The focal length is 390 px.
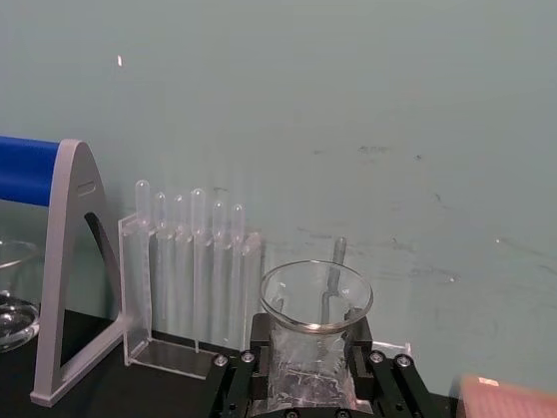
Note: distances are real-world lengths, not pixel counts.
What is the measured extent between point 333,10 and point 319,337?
1.134ft

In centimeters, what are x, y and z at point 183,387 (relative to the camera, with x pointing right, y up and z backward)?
(-10.8, -20.4, -45.2)

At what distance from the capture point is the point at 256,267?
476 mm

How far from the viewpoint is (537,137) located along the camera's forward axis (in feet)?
1.191

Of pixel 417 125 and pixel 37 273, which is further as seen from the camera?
pixel 37 273

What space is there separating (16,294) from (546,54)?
0.654 m

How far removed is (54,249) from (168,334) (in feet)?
0.676

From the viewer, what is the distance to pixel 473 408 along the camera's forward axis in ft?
1.259

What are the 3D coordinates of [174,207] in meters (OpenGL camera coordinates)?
(-0.113, 0.002, -0.432)

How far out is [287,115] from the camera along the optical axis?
0.424 metres

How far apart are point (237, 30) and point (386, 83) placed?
168 millimetres

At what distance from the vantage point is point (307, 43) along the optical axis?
0.398 m

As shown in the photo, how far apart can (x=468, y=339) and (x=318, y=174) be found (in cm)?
25.2

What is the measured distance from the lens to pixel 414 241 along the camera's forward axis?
423mm

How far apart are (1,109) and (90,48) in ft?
0.554

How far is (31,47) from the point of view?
493 mm

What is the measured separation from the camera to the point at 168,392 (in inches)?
17.50

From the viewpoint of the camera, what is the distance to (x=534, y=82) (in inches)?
13.84

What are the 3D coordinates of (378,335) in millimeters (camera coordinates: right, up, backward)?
(120, -151, -465)
